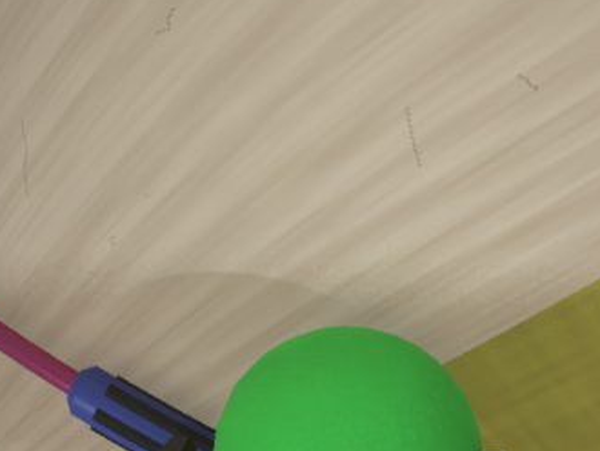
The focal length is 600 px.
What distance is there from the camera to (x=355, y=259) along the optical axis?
0.13 meters

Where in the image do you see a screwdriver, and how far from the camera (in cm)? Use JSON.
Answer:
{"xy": [88, 390], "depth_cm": 15.3}

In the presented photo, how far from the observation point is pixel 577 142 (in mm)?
105

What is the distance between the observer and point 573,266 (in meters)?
0.12

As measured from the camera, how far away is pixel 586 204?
0.11 meters
